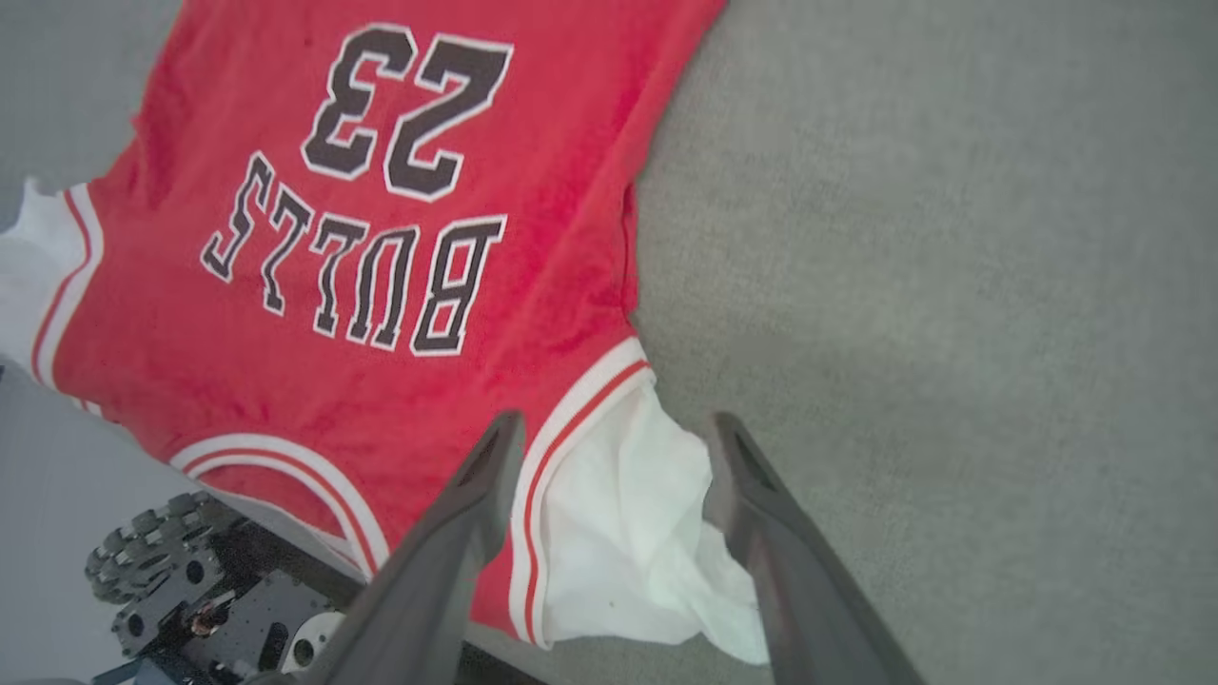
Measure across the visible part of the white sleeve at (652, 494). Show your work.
True size ≈ 10.5 cm
Endpoints: (651, 385), (655, 641)
Apparent size = √((655 − 651)² + (641 − 385)²) = 256 px
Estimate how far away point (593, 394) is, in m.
0.187
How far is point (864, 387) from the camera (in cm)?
18.4
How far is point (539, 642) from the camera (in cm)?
20.3
